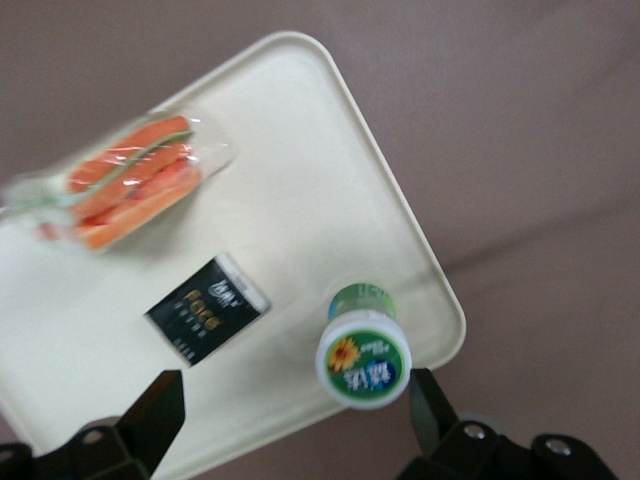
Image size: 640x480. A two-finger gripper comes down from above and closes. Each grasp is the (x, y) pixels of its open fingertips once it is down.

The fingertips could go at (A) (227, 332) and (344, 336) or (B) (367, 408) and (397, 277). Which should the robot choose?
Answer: B

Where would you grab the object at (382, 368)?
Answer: [[303, 342], [422, 340]]

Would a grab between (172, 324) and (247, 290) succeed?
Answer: No

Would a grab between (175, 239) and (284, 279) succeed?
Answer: No

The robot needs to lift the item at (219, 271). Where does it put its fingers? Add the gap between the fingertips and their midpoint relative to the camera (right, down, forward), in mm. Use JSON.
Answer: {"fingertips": [[159, 283], [264, 328]], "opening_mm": 89, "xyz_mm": [-88, 51, 300]}

